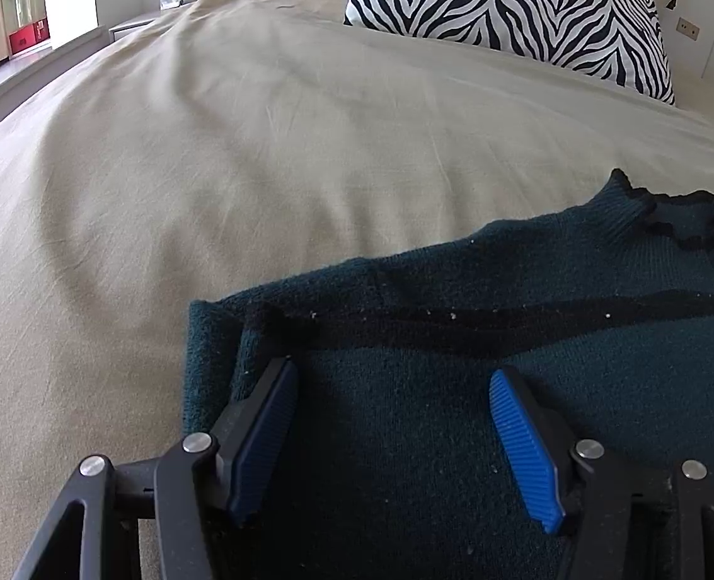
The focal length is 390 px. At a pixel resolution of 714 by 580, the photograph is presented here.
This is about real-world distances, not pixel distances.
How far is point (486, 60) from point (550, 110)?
16.4 cm

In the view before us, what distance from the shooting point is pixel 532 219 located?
0.166 metres

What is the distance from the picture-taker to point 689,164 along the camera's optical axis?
25.8 cm

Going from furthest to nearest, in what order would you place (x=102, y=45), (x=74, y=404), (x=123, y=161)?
(x=102, y=45) → (x=123, y=161) → (x=74, y=404)

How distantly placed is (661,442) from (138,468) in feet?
0.489

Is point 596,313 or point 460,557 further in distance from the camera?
point 596,313

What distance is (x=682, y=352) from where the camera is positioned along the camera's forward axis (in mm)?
110

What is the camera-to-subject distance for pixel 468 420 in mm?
100

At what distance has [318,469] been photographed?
3.61 inches

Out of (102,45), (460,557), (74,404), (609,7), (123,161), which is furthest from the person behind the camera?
(102,45)

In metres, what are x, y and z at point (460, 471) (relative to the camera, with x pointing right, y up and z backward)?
(0.026, -0.047, -0.089)

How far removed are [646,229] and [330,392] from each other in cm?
18.9

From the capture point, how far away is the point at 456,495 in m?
0.085

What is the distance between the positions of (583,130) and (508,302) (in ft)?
0.766

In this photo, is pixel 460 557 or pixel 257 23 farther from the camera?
pixel 257 23

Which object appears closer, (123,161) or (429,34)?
(123,161)

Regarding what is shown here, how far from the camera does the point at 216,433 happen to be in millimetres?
80

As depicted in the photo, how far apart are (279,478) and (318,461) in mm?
11

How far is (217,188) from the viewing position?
0.182 metres

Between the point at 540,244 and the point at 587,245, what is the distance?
2.8 centimetres

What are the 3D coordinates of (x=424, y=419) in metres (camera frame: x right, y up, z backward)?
(0.018, -0.035, -0.100)

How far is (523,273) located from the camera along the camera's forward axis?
0.146 meters

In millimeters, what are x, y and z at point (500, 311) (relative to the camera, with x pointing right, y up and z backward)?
(51, -8, -131)
